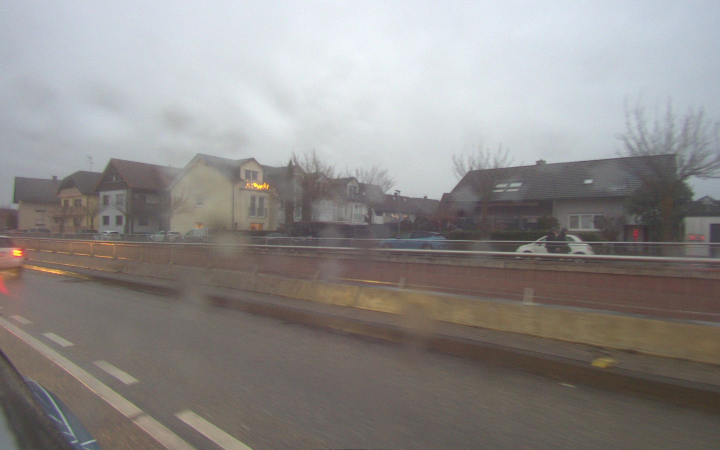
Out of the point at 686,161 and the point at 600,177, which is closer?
the point at 686,161

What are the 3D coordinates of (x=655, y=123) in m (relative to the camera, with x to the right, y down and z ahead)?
(11.02, -3.58, 13.67)

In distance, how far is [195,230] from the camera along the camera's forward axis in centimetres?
3592

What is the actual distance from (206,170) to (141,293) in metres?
32.6

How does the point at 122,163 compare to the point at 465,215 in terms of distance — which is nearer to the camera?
the point at 465,215

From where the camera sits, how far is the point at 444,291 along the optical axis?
14598 mm

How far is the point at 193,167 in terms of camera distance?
41.0 metres

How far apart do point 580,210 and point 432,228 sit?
38.2 ft

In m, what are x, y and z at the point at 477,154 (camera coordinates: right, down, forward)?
(5.19, -2.83, 15.81)

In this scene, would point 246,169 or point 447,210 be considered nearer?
point 447,210

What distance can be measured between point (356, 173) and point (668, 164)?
1215 centimetres

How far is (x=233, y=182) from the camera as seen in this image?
3811cm

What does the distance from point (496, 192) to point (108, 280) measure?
47.2ft

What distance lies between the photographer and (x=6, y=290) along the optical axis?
9938 mm

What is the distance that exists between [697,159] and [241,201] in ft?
116

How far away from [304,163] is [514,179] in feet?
81.7

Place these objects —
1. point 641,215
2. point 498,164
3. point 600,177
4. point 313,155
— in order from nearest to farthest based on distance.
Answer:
point 498,164 < point 641,215 < point 600,177 < point 313,155

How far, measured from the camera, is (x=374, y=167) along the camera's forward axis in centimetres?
1905

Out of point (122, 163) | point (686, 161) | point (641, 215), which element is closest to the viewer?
point (686, 161)

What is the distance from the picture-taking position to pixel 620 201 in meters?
28.3

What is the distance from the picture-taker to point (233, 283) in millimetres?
8927

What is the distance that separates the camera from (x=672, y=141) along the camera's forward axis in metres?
12.4

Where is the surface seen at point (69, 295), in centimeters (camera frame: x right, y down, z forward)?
(-677, 166, 889)
